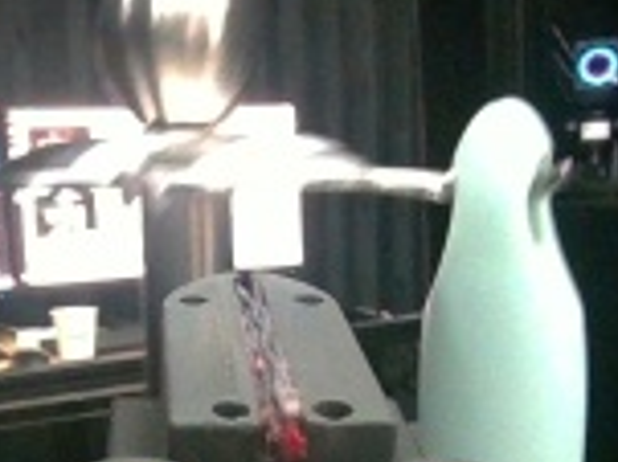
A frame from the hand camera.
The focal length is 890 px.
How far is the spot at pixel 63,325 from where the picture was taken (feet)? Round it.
4ft.

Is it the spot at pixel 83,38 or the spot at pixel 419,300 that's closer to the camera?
The spot at pixel 83,38.

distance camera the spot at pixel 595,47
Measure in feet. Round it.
5ft.

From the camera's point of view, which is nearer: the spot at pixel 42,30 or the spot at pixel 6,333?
The spot at pixel 6,333.

